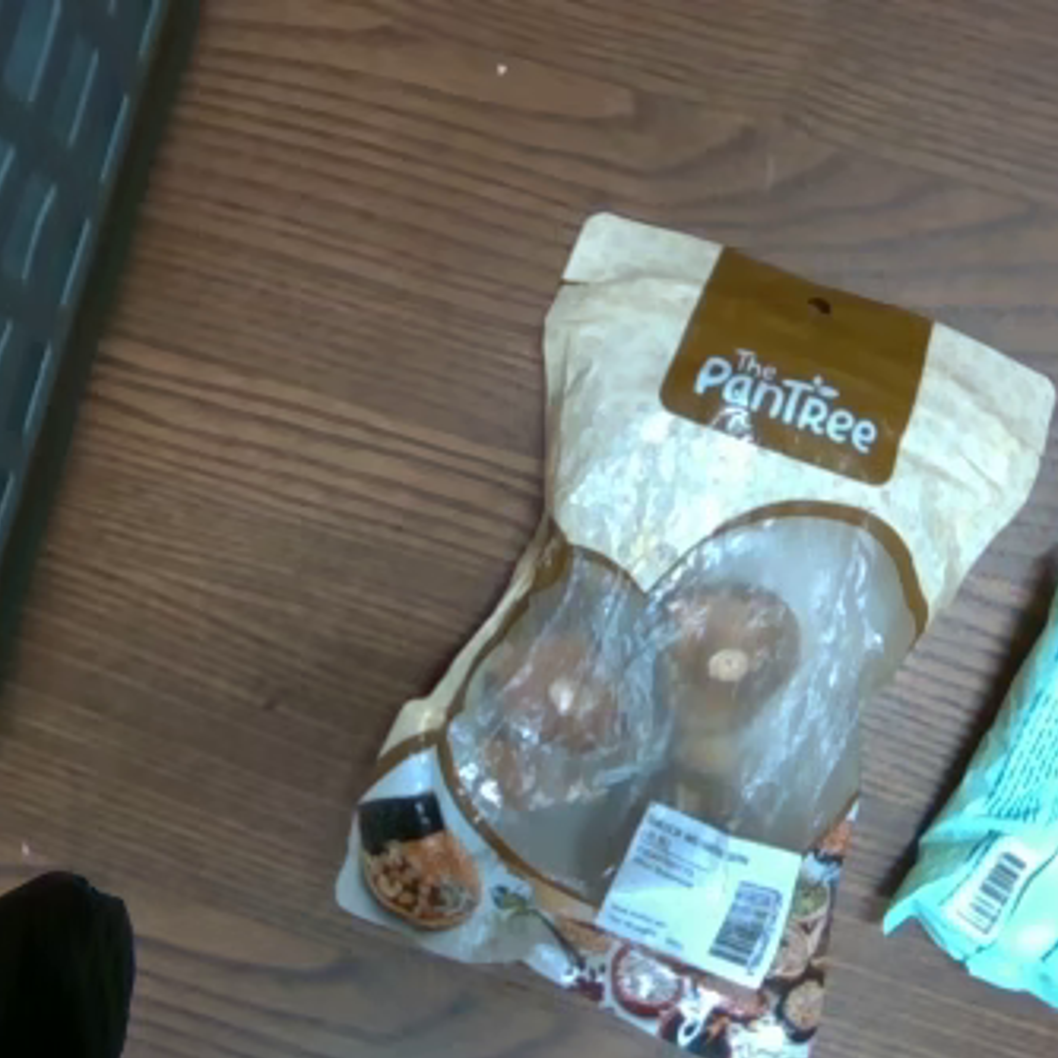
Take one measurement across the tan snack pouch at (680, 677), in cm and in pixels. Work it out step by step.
Physical span ≈ 21.8 cm
Edges: (560, 984), (833, 288)
Span in the image = sqrt((833 - 560)^2 + (984 - 288)^2) = 748 px
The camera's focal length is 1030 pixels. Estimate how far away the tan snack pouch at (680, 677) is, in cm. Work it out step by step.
Depth = focal length * physical span / span in the image = 1030 * 21.8 / 748 = 30.0 cm
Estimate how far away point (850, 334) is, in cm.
30.5
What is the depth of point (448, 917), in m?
0.29
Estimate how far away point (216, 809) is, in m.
0.32
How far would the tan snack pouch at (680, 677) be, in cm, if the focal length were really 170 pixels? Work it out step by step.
Depth = focal length * physical span / span in the image = 170 * 21.8 / 748 = 5.0 cm
